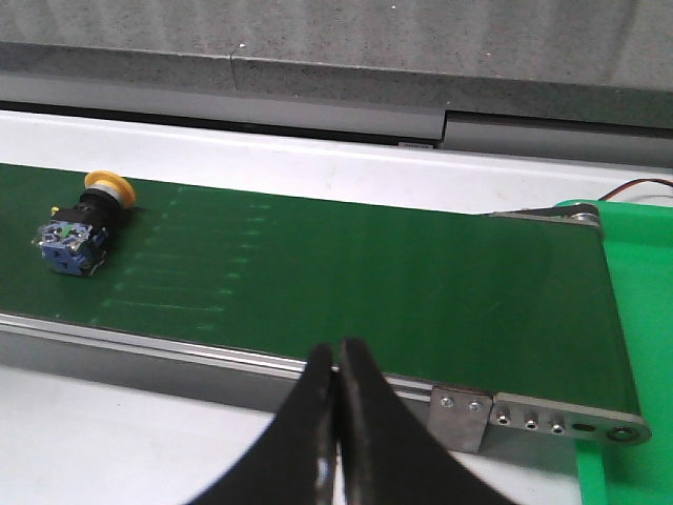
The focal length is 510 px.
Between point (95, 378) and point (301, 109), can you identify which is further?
point (301, 109)

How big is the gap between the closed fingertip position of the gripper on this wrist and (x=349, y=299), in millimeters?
220

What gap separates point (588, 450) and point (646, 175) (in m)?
0.320

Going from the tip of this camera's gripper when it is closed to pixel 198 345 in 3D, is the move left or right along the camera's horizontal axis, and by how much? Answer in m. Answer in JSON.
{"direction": "left", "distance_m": 0.089}

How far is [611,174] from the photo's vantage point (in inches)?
20.10

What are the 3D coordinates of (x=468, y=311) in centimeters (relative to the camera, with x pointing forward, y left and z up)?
(32.7, -8.1, -4.5)

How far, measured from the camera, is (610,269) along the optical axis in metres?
0.428

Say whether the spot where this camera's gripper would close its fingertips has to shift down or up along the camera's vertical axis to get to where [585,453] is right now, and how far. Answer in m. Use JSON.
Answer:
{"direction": "down", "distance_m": 0.089}

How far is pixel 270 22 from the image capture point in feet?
1.855

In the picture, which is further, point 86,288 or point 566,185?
point 566,185

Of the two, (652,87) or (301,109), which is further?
(301,109)

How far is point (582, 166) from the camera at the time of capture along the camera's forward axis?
0.521 metres

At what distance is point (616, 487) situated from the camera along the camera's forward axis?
0.998ft

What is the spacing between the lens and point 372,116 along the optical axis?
0.537m

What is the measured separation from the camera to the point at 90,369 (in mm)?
372

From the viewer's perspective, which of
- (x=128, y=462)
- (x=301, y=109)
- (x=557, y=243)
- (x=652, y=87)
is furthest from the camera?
(x=301, y=109)

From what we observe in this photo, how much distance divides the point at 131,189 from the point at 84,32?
0.949 feet

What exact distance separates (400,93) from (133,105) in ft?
1.006

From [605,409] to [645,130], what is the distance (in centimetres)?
32.5

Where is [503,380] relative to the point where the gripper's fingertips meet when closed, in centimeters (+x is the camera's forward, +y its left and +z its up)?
(17.5, -9.1, -4.6)

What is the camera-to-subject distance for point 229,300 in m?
0.341

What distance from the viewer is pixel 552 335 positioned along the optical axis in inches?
12.27

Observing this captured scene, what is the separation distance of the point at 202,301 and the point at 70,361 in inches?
4.54

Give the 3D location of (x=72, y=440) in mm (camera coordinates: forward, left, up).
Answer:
(343, 177, -131)

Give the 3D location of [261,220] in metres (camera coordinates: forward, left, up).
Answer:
(0.395, 0.061, 0.016)

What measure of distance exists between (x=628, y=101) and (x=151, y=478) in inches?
18.92

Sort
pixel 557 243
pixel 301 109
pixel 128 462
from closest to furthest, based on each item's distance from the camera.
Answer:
pixel 128 462 < pixel 557 243 < pixel 301 109
